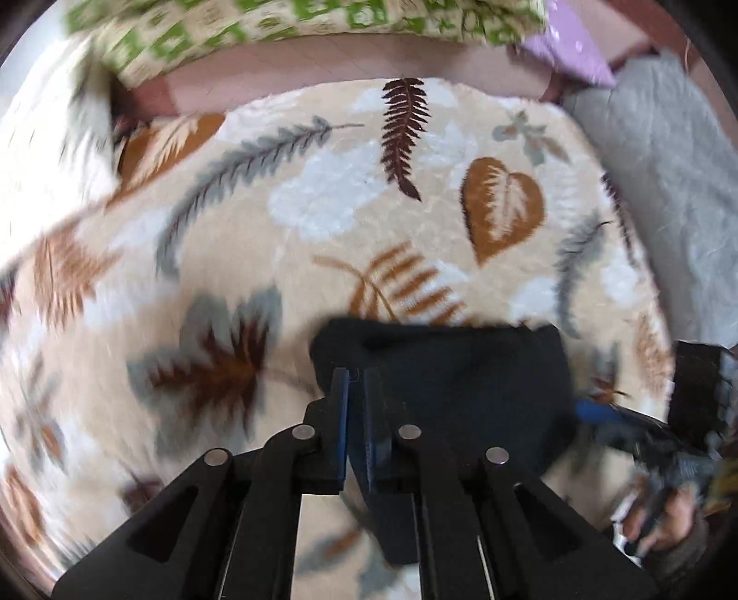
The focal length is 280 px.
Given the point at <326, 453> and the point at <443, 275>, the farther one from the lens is the point at <443, 275>.
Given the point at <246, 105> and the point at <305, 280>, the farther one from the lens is the point at <246, 105>.
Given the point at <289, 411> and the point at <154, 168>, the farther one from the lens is the point at <154, 168>.
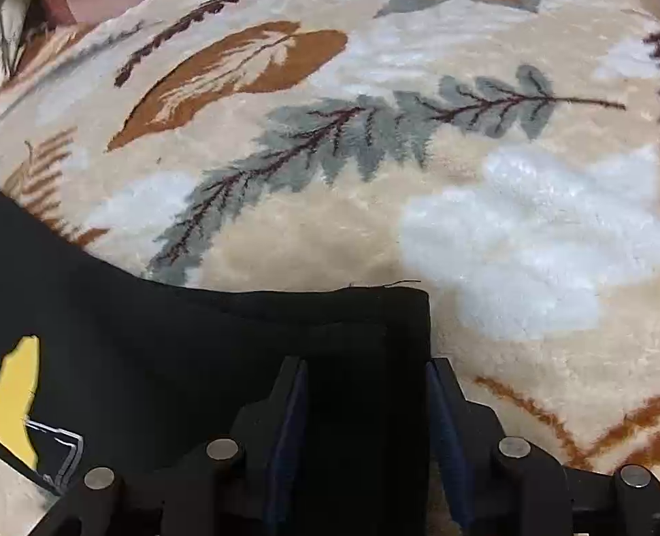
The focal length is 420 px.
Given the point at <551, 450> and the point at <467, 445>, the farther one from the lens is the point at <551, 450>.
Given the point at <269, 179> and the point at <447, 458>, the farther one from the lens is the point at <269, 179>.
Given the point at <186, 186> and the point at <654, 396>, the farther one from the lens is the point at <186, 186>.
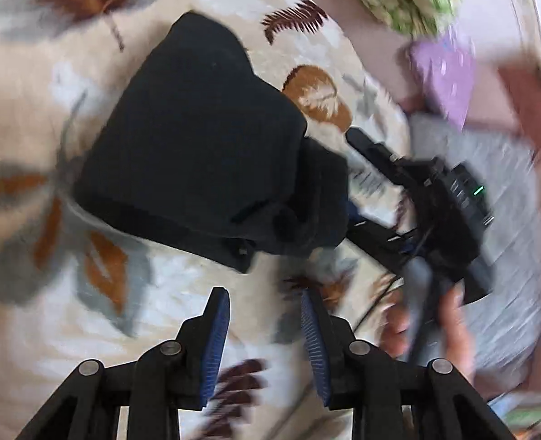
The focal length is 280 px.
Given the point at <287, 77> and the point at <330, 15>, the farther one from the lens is the point at <330, 15>.
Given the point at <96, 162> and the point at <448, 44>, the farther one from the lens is the point at <448, 44>.
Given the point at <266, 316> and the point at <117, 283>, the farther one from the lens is the point at <266, 316>.
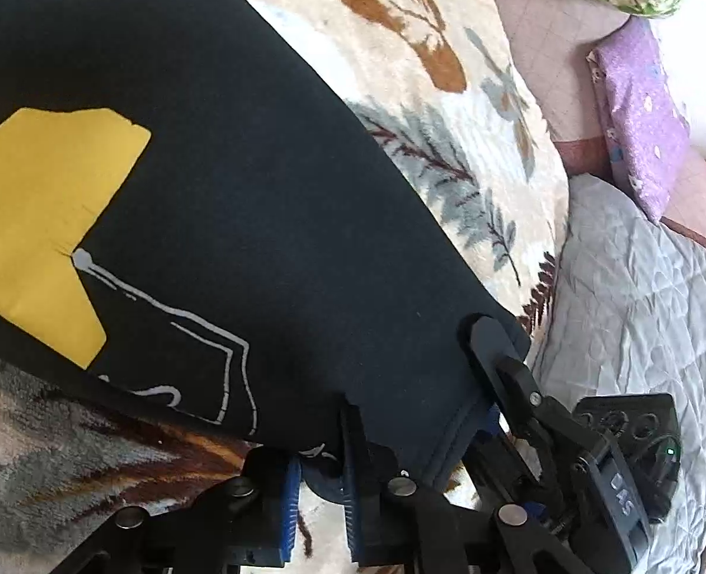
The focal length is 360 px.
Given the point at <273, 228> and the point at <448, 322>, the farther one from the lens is the point at <448, 322>.
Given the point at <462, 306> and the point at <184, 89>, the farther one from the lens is the point at <462, 306>.
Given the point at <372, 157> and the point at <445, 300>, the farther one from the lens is the point at <445, 300>.
